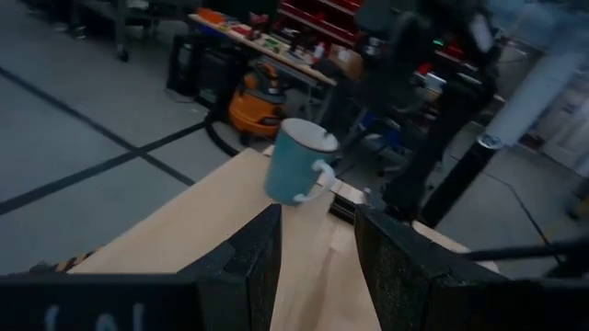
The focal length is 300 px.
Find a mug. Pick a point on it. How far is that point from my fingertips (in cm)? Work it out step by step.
Where the fingertips would meet: at (324, 220), depth ≈ 11.0 cm
Mug: at (306, 146), depth ≈ 43.2 cm
Forward = object depth − fingertip depth = 43.2 − 11.0 = 32.2 cm
Right of the fingertips ≈ 0.4 cm
Down from the fingertips ≈ -5.0 cm
Straight-line distance = √(forward² + right² + down²) = √(32.2² + 0.4² + (-5.0)²) = 32.6 cm
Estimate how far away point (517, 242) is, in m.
2.905
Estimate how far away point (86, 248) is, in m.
1.321
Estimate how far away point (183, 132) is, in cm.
241.9
